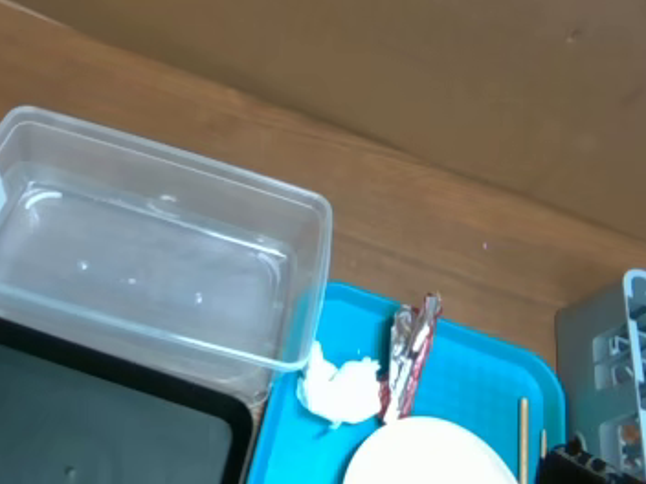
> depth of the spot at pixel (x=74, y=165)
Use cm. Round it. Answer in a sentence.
The picture puts the spot at pixel (x=74, y=165) at a depth of 57 cm.
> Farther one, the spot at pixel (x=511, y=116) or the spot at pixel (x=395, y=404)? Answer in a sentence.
Between the spot at pixel (x=395, y=404) and the spot at pixel (x=511, y=116), the one that lies farther from the camera is the spot at pixel (x=511, y=116).
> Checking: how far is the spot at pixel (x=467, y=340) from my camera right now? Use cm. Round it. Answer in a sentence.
The distance between the lens and the spot at pixel (x=467, y=340) is 66 cm.
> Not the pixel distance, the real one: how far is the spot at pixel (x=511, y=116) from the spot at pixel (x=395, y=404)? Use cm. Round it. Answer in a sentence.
The distance from the spot at pixel (x=511, y=116) to the spot at pixel (x=395, y=404) is 37 cm.
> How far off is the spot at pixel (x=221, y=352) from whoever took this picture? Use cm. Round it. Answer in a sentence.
The spot at pixel (x=221, y=352) has a depth from the camera of 46 cm.
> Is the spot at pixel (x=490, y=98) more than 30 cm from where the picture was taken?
yep
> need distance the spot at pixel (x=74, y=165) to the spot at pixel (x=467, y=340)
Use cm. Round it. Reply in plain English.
Straight-line distance, the spot at pixel (x=74, y=165) to the spot at pixel (x=467, y=340): 45 cm.
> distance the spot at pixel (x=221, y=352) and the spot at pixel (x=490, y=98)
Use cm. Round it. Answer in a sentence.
distance from the spot at pixel (x=221, y=352) to the spot at pixel (x=490, y=98) is roughly 45 cm
